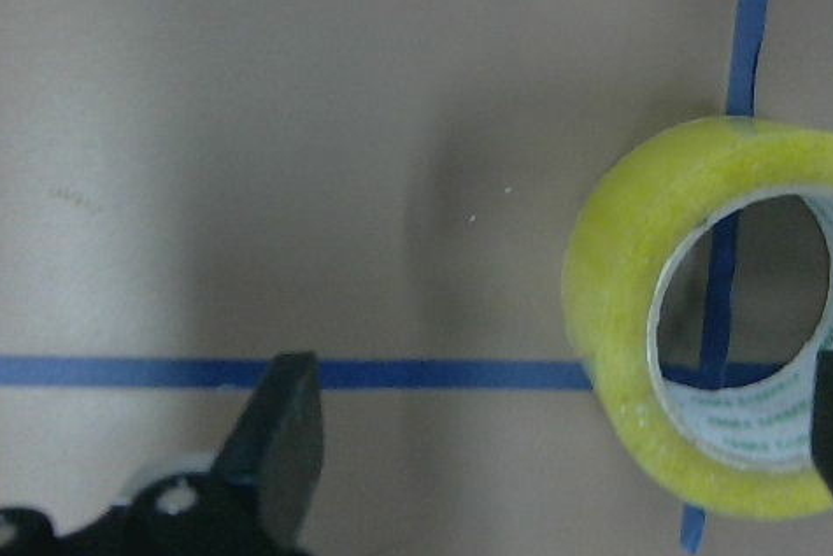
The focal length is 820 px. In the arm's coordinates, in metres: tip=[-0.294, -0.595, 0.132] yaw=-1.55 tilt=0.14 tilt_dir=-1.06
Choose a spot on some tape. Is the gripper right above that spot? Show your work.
Tape: at (767, 316)
Going straight down, the gripper lands at: (508, 247)
Error right in the picture ≈ 0.088 m
Error up in the picture ≈ -0.028 m
Picture right, in the arm's axes = (cos(yaw), sin(yaw)) = (cos(-1.55), sin(-1.55)) = (0.021, -1.000)
Picture up, in the arm's axes = (-sin(yaw), cos(yaw)) = (1.000, 0.021)
Move = error right * picture right + error up * picture up = 0.088 * (0.021, -1.000) + (-0.028) * (1.000, 0.021) = (-0.026, -0.089) m
Target = tip + move = (-0.294, -0.595) + (-0.026, -0.089) = (-0.320, -0.684) m
Length of the move = sqrt((-0.026)^2 + (-0.089)^2) = 0.093 m
Lined up (within 0.02 m)? 0.093 >= 0.02, so no
